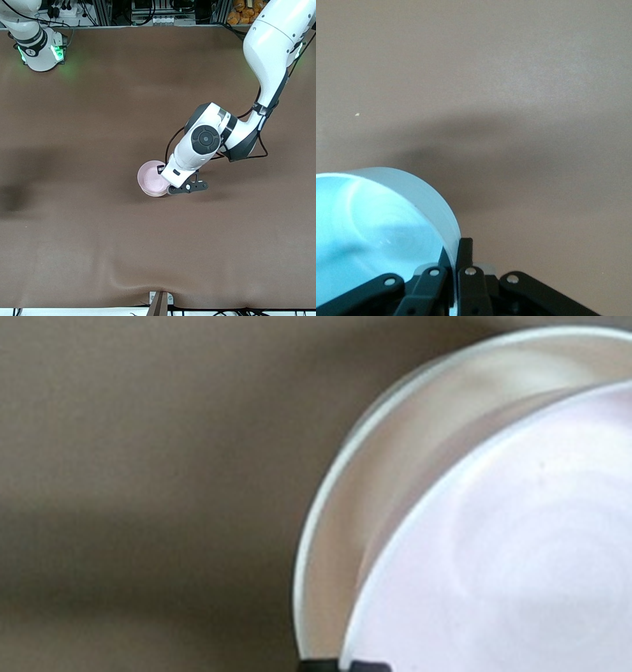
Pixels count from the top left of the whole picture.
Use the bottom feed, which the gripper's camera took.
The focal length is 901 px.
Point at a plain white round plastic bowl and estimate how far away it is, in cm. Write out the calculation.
Location: (416, 437)
Edge pixels: (294, 573), (613, 332)
Size in the image = √((613 - 294)² + (573 - 332)²) = 400 px
Real size ≈ 9.8 cm
Depth = focal length × real size / size in the image = 901 × 9.8 / 400 = 22.1 cm
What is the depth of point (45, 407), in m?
0.206
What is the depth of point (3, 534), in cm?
21.0
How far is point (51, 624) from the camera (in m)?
0.217
